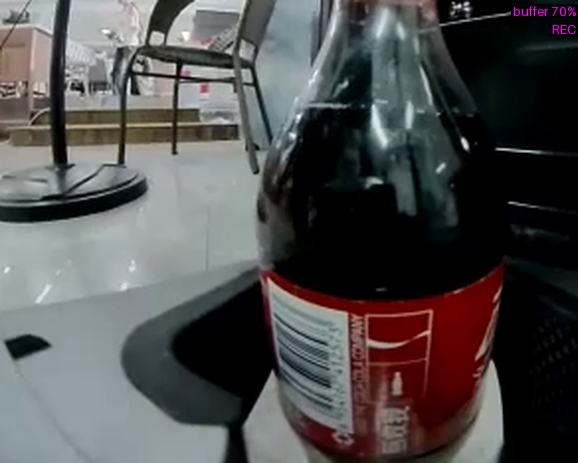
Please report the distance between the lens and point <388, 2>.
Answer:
5.0 centimeters
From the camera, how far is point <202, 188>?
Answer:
81.0 centimeters
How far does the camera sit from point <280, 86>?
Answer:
131.4 centimeters
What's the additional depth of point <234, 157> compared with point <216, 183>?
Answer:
42.5 centimeters
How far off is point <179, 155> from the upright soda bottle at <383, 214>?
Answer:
143.0 centimeters
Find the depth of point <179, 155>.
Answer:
134.9 centimeters
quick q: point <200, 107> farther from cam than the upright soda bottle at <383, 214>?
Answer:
yes
